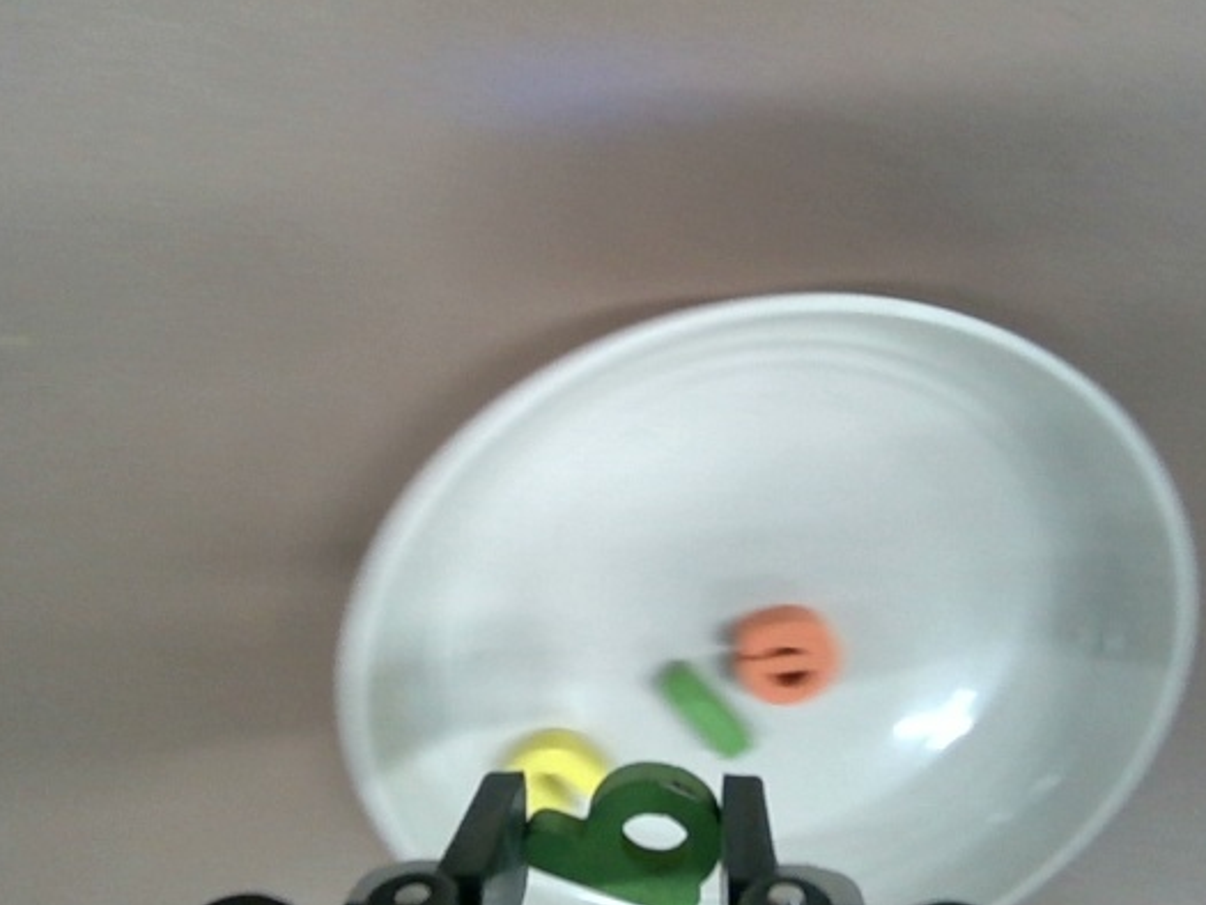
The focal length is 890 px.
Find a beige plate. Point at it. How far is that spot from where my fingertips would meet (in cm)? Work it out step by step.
Where the fingertips would meet: pixel (627, 828), depth ≈ 16.4 cm
Beige plate: pixel (864, 455), depth ≈ 20.4 cm
Forward = object depth − fingertip depth = 20.4 − 16.4 = 4.0 cm
Right of the fingertips ≈ 5.2 cm
Down from the fingertips ≈ -7.1 cm
Straight-line distance = √(forward² + right² + down²) = √(4.0² + 5.2² + (-7.1)²) = 9.7 cm
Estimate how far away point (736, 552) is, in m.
0.212
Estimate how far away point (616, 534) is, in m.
0.207
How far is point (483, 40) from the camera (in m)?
0.165
